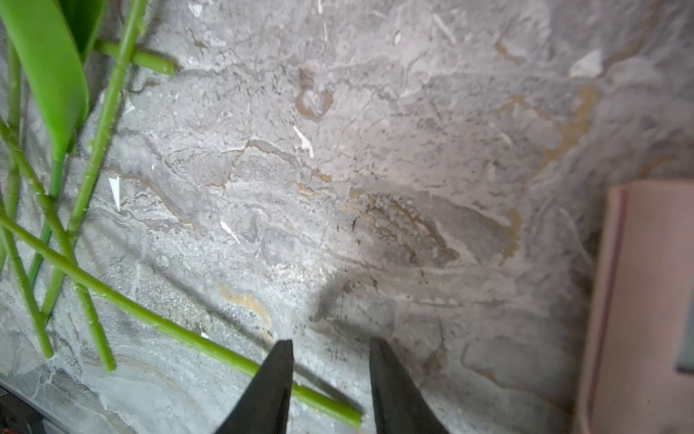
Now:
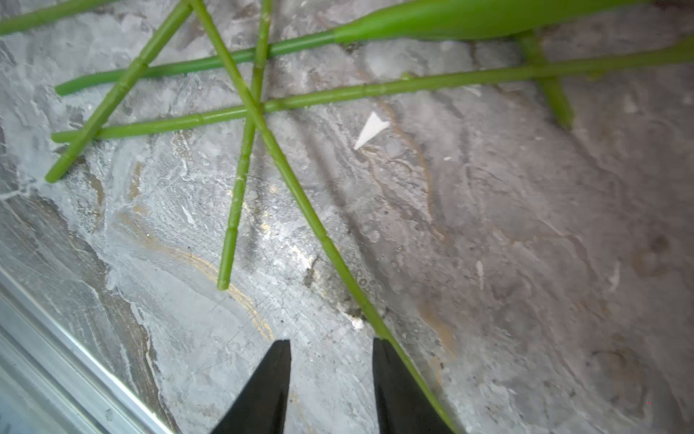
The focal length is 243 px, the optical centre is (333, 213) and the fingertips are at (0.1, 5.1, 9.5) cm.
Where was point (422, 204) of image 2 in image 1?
[166, 212]
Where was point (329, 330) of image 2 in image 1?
[196, 356]
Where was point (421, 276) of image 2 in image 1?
[204, 267]
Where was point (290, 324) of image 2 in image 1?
[178, 369]
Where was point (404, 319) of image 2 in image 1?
[222, 312]
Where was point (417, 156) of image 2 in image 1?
[141, 182]
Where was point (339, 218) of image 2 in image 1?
[144, 265]
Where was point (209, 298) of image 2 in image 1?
[138, 380]
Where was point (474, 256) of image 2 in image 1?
[215, 221]
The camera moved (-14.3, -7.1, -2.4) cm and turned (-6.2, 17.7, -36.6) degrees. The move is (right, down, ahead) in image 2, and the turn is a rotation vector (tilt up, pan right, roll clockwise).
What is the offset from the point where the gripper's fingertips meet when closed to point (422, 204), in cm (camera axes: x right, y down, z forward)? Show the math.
Match in image 1: (166, 212)
Lens distortion: small
With the camera's turn undone = (166, 212) rotated by (6.2, -17.7, 36.6) degrees = (77, 18)
Shift in x = 77 − 422 = -345 px
Pixels from centre = 77 − 333 = -256 px
Depth = (focal length × move right − pixels from centre × move ahead) / shift = (243 × (-14.3) − (-256) × (-2.4)) / (-345) = (-3474.9 − 614.4) / (-345) = -4089.3 / (-345) = 11.9 cm
Right of the camera = (x − centre x) × depth / focal length = (422 − 333) × 11.9 / 243 = 4.4 cm
Down from the camera = (y − centre y) × depth / focal length = (204 − 213) × 11.9 / 243 = -0.4 cm
Offset = (right, down, depth) − fingertips = (4.4, -0.4, 11.9) − (0.1, 5.1, 9.5) = (4.3, -5.5, 2.4) cm
Would the fingertips close on that exact spot? no
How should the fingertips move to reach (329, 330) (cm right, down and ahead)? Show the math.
Match in image 1: (196, 356)
Lens distortion: small
With the camera's turn undone = (196, 356) rotated by (6.2, -17.7, 36.6) degrees = (9, 199)
Shift in x = 9 − 329 = -320 px
Pixels from centre = 9 − 333 = -324 px
Depth = (focal length × move right − pixels from centre × move ahead) / shift = (243 × (-14.3) − (-324) × (-2.4)) / (-320) = (-3474.9 − 777.6) / (-320) = -4252.5 / (-320) = 13.3 cm
Right of the camera ≈ -0.2 cm
Down from the camera ≈ 6.0 cm
Offset = (right, down, depth) − fingertips = (-0.2, 6.0, 13.3) − (0.1, 5.1, 9.5) = (-0.3, 0.9, 3.8) cm
Would the fingertips close on that exact spot? no
